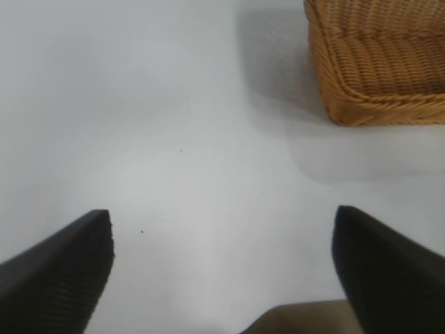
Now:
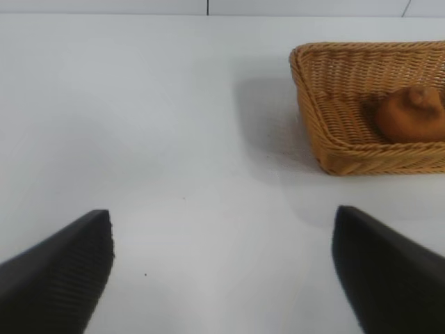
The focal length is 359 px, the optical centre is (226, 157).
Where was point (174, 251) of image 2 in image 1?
[171, 206]
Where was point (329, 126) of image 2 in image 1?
[342, 70]
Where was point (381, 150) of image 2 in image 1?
[399, 103]
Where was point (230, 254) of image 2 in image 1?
[229, 210]
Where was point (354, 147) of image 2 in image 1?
[370, 99]
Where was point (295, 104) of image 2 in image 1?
[305, 42]
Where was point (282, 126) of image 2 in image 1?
[289, 68]
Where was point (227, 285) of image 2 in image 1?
[225, 242]
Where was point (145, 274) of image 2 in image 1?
[142, 231]
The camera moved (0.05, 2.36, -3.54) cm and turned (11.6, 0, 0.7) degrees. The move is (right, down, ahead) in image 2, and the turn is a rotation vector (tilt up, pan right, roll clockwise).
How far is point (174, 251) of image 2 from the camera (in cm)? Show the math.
Same point in image 1: (171, 206)
Lens distortion: small
Without the rotation = (171, 206) rotated by (-11.6, 0, -0.7) degrees = (169, 284)
Disparity in y = 284 - 251 = 33 px
Pixels from centre = 284 - 157 = 127 px
Depth = (focal length * move down - pixels from centre * move ahead) / disparity = (359 * 2.36 - 127 * (-3.54)) / 33 = (847.24 - (-449.58)) / 33 = 1296.82 / 33 = 39.3 cm
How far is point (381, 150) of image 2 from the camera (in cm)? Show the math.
Same point in image 1: (399, 103)
Lens distortion: small
Without the rotation = (399, 103) rotated by (-11.6, 0, -0.7) degrees = (397, 174)
Disparity in y = 174 - 150 = 24 px
Pixels from centre = 174 - 157 = 17 px
Depth = (focal length * move down - pixels from centre * move ahead) / disparity = (359 * 2.36 - 17 * (-3.54)) / 24 = (847.24 - (-60.18)) / 24 = 907.42 / 24 = 37.8 cm
